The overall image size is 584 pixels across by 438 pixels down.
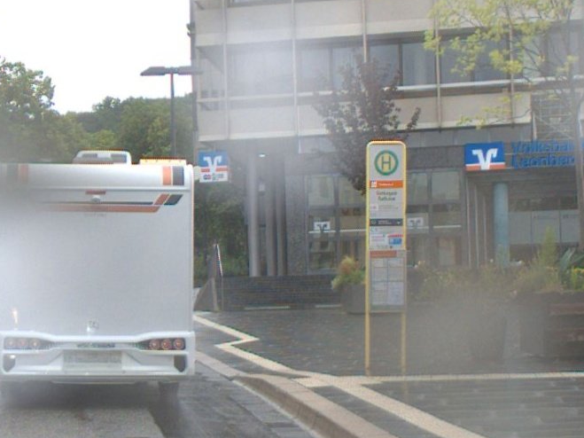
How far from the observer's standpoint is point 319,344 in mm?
26072

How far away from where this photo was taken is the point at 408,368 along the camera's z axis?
20182 millimetres

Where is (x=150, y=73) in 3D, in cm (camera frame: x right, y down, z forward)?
(-339, -332, 3422)

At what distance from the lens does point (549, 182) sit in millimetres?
47361

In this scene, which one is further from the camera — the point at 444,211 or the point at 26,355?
the point at 444,211

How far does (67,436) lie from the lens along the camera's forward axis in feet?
42.8

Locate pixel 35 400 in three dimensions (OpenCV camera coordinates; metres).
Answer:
(-2.77, 1.87, 15.28)

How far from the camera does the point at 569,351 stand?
2000 cm

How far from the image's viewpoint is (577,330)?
64.0ft

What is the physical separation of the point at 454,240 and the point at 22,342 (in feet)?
108

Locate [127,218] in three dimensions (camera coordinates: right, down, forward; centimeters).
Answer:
(-180, -1, 1557)

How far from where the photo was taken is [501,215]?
47249 millimetres

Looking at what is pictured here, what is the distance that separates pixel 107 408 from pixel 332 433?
344 centimetres

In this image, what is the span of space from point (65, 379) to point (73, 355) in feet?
0.91

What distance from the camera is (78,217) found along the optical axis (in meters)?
15.5

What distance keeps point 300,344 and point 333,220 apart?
70.2 ft

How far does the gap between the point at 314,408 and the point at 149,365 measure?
1959mm

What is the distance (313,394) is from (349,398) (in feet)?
2.70

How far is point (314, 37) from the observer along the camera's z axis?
51769mm

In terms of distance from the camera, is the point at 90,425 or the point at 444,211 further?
the point at 444,211
